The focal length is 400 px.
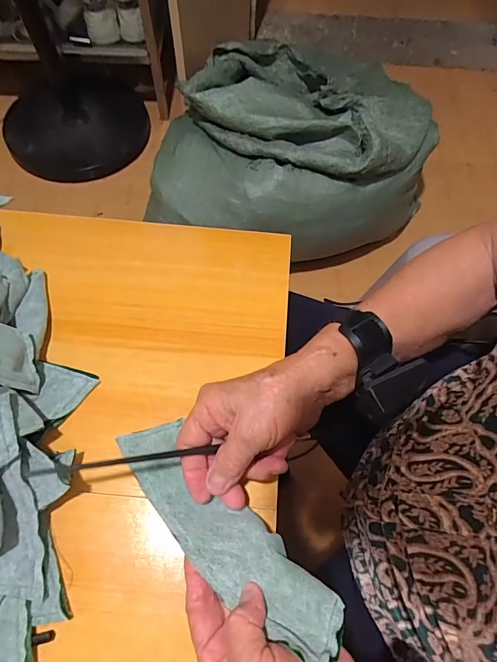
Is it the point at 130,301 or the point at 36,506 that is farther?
the point at 130,301

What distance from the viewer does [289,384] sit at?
294 mm

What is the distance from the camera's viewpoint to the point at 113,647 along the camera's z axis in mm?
284

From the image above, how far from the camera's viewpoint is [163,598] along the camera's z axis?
0.300 metres

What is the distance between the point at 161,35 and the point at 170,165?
39.4 cm

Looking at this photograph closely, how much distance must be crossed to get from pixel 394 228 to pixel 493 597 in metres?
1.007

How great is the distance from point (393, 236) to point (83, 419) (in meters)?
0.987

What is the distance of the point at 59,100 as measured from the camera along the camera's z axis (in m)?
1.155

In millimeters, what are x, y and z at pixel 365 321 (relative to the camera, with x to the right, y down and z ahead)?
(95, -7, 323)

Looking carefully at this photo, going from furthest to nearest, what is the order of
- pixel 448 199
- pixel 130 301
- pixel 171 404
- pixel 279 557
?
1. pixel 448 199
2. pixel 130 301
3. pixel 171 404
4. pixel 279 557

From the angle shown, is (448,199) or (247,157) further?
(448,199)

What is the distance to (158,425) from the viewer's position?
1.180 ft

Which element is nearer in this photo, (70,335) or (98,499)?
(98,499)

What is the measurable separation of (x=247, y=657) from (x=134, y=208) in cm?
115.7

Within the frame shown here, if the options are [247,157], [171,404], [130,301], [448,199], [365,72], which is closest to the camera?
[171,404]

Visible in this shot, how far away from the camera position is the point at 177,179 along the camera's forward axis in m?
0.892

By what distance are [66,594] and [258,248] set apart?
37.2 cm

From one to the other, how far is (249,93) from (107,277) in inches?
23.39

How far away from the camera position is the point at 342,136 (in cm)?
87.2

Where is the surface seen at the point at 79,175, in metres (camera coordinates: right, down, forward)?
(-0.498, -0.454, 1.201)

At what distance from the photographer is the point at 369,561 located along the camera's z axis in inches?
13.83

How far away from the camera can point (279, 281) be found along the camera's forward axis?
1.441 feet

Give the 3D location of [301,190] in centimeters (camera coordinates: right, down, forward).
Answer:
(10.9, -28.9, 84.3)
